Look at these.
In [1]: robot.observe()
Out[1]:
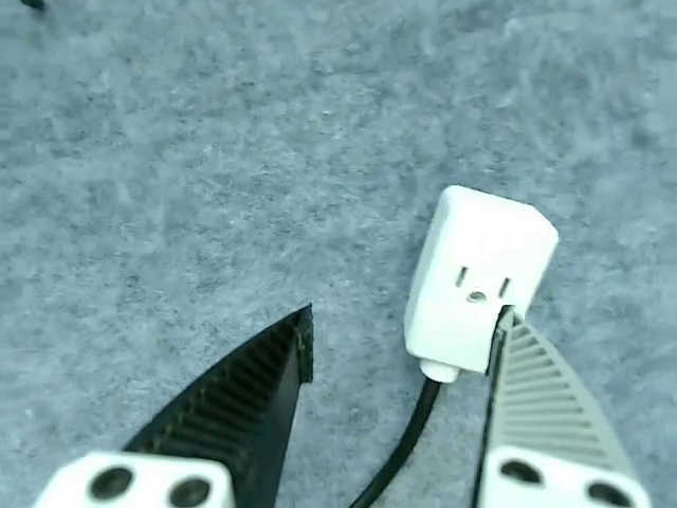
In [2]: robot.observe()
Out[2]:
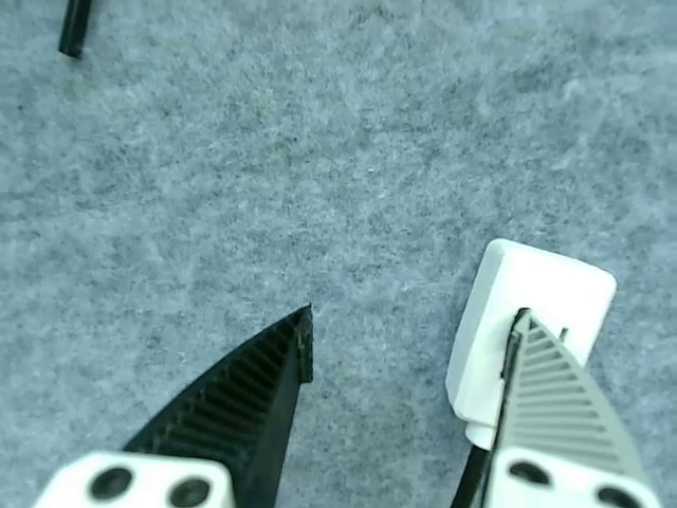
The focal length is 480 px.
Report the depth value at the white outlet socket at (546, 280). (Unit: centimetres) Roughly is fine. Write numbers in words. Twelve centimetres.
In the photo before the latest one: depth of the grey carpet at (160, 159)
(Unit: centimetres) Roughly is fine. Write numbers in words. Fourteen centimetres.
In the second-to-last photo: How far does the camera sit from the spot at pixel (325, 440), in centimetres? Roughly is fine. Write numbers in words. Seventeen centimetres.
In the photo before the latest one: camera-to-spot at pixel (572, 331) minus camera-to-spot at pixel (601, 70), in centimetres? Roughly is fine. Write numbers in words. Two centimetres.
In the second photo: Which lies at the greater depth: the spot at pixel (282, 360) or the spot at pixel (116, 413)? The spot at pixel (116, 413).
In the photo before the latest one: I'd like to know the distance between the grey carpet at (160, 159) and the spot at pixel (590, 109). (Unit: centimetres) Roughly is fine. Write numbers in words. Thirteen centimetres.
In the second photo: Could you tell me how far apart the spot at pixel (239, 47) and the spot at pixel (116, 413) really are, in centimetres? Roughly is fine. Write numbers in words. Eleven centimetres.
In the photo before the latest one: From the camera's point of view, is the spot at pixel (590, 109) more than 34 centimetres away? No.
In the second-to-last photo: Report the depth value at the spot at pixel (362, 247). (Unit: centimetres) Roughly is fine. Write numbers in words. Fifteen centimetres.
